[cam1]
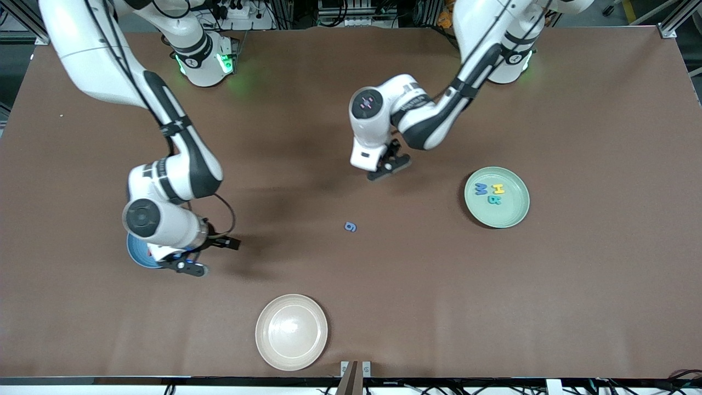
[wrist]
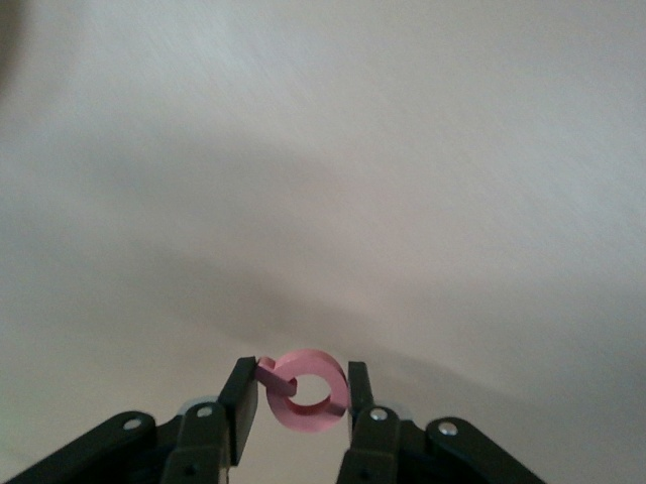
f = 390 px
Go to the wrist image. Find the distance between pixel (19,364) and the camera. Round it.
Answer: 26cm.
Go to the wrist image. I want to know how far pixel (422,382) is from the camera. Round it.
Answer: 21cm.
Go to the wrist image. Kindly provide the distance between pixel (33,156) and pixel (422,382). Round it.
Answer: 26cm.
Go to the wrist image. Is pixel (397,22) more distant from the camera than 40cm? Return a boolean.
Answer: False
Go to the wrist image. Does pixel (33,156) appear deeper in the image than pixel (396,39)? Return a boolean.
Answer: True
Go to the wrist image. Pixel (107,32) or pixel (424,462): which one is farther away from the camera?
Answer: Pixel (107,32).
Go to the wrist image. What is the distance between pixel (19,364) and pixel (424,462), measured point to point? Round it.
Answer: 28cm.
